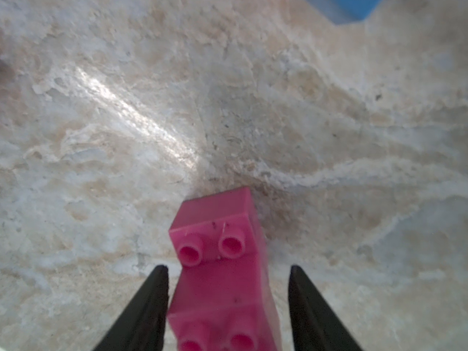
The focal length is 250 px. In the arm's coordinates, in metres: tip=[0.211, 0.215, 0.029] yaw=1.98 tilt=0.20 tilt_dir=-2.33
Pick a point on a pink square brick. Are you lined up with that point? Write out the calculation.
Pink square brick: pixel (222, 312)
Going straight down, the gripper lands at: (233, 279)
Offset right in the image ≈ -0.002 m
Offset up in the image ≈ 0.005 m (measured parallel to the ground, though from here the point appears below the landing spot)
Image right, in the arm's axes = (cos(yaw), sin(yaw)) = (cos(1.98), sin(1.98)) = (-0.398, 0.917)
Image up, in the arm's axes = (-sin(yaw), cos(yaw)) = (-0.917, -0.398)
Move = offset right × image right + offset up × image up = -0.002 × (-0.398, 0.917) + 0.005 × (-0.917, -0.398) = (-0.004, -0.004) m
Target = tip + move = (0.211, 0.215) + (-0.004, -0.004) = (0.207, 0.211) m
Distance to move = √((-0.004)² + (-0.004)²) = 0.006 m
Lined up (within 0.02 m)? 0.006 < 0.02, so yes
